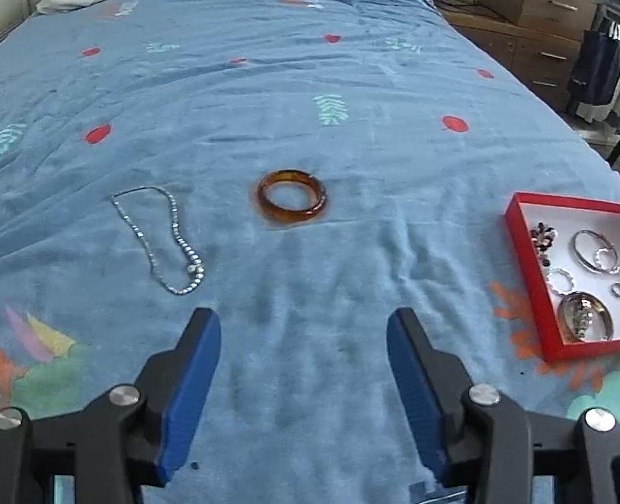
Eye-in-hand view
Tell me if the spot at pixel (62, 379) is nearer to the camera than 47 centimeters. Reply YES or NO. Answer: YES
